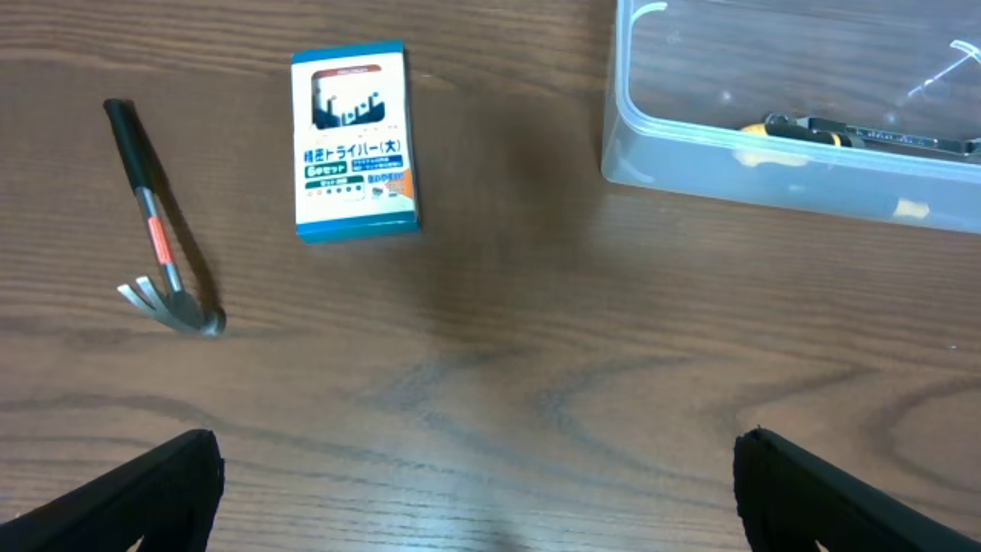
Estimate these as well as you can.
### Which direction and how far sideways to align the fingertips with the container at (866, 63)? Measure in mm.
right 276

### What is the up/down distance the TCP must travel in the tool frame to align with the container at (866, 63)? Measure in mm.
up 53

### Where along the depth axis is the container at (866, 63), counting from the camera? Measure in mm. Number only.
365

